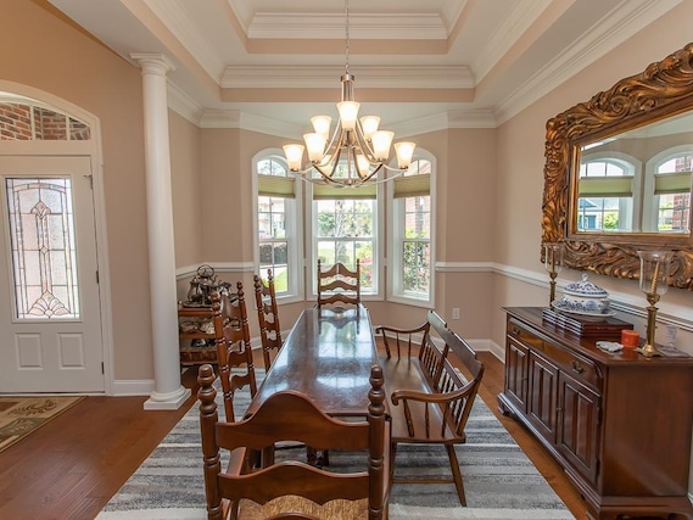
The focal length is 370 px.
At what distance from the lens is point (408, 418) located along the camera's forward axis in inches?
71.4

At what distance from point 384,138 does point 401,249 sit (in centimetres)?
267

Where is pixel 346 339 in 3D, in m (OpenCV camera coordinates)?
(0.00, 0.51, 2.43)

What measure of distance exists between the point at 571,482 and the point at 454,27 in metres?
3.45

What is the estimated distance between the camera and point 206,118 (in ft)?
13.5

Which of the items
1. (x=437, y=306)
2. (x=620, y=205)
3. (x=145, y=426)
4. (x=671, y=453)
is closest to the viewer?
(x=671, y=453)

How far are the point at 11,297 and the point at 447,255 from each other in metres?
4.13

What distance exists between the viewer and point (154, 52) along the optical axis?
2787 millimetres

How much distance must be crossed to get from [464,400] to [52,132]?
145 inches

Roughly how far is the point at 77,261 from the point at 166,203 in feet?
3.10

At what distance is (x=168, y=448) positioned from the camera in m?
2.49

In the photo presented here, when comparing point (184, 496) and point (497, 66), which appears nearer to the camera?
point (184, 496)

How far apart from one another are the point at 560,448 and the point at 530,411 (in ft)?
1.22

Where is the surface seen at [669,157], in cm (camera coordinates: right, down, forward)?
(168, -53, 192)

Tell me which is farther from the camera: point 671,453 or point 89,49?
point 89,49

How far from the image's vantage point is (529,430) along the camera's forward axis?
2.52m

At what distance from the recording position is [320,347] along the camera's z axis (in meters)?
2.26

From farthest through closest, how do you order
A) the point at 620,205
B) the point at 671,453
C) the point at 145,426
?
the point at 145,426
the point at 620,205
the point at 671,453

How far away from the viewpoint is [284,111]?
4093mm

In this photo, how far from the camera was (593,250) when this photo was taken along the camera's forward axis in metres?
2.43

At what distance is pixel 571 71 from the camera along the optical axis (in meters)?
2.74

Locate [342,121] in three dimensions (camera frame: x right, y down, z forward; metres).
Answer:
(-0.02, -0.85, 2.30)
